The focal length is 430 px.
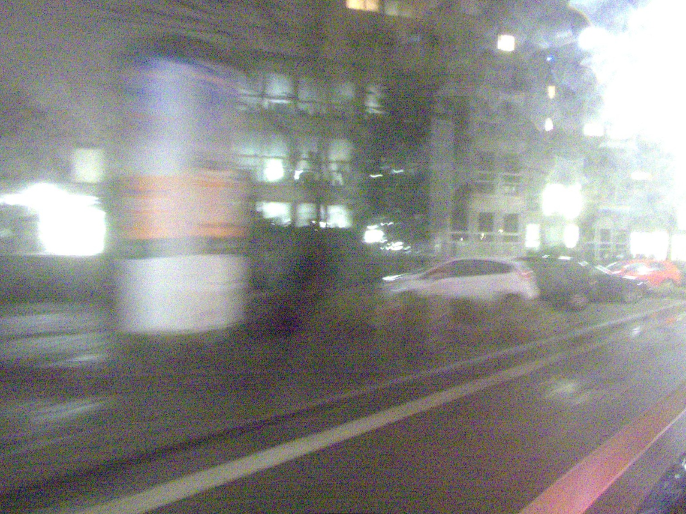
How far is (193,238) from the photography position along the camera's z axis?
19.0ft

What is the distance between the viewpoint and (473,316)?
772 cm

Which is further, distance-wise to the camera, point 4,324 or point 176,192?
point 4,324

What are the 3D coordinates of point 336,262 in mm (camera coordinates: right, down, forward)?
(-202, 184, 14039)

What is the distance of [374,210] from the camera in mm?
15257

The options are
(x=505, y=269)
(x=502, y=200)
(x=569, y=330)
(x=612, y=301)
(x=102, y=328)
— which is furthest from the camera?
(x=502, y=200)

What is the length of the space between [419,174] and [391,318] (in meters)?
9.37

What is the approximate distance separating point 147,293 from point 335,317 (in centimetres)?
324

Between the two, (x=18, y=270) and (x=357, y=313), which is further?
(x=18, y=270)

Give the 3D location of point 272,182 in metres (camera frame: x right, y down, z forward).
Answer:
(-3.89, -3.94, 23.30)

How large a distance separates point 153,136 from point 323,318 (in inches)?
158

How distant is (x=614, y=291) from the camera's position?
14.1 metres

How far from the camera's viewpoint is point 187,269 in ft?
18.9

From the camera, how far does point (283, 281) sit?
42.3ft

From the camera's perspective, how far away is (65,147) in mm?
9608

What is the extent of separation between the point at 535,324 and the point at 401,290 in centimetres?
325

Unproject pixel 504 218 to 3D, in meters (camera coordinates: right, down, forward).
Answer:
(10.22, -2.32, 26.75)

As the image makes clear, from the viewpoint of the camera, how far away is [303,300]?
26.6 feet

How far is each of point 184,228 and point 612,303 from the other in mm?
13570

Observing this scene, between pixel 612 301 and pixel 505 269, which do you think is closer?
pixel 505 269

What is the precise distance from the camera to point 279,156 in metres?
8.50

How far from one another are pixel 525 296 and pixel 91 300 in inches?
412

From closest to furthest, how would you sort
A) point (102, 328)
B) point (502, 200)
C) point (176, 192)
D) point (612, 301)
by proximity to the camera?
point (176, 192)
point (102, 328)
point (612, 301)
point (502, 200)
